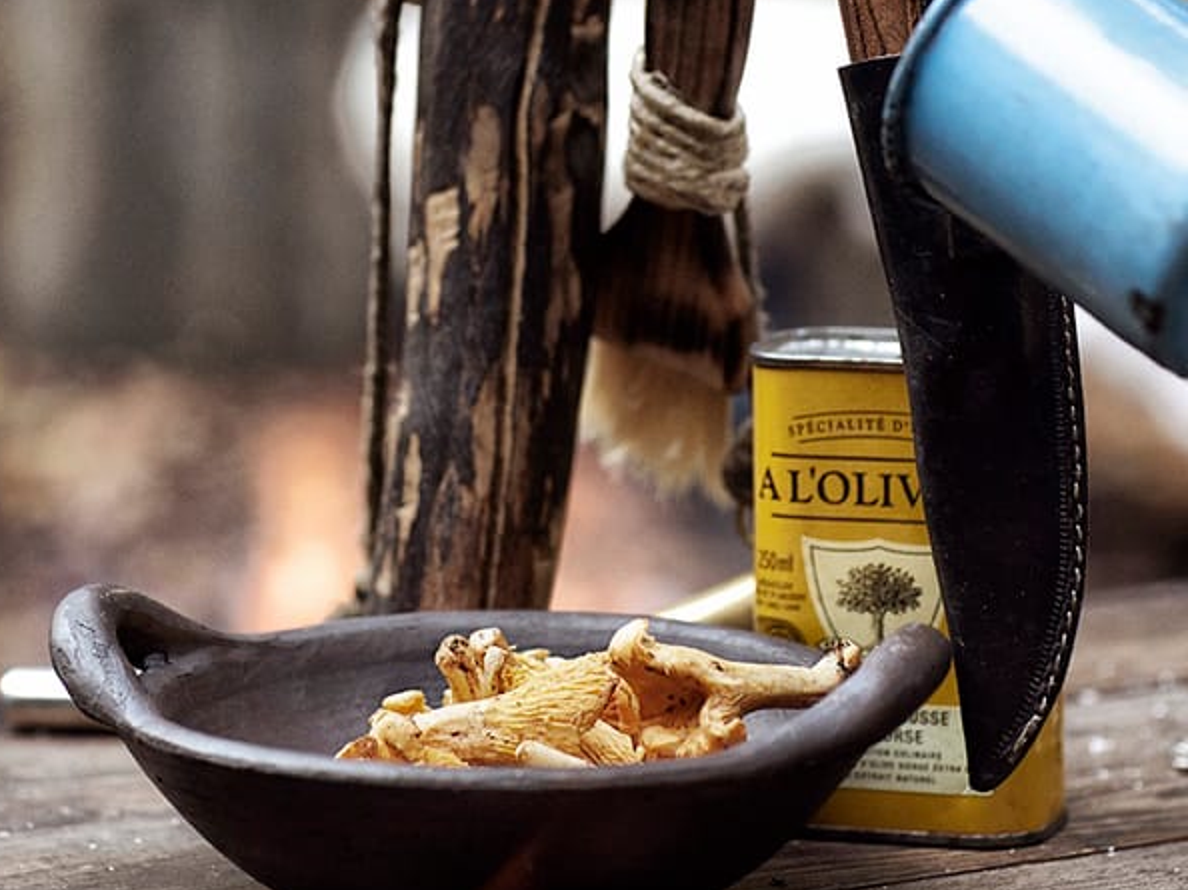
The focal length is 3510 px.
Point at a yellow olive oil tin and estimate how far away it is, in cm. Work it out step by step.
Position in the image: (873, 581)
Edge pixels: (789, 333), (961, 845)
Apparent size = √((961 − 789)² + (845 − 333)²) = 540 px
Actual size ≈ 14.1 cm
Depth = focal length × actual size ÷ apparent size = 3510 × 14.1 ÷ 540 = 91.7 cm
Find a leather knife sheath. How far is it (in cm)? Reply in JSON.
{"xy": [963, 329], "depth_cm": 85.3}
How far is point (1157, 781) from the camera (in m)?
0.980
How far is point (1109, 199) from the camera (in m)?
0.733
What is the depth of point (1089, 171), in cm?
73.8
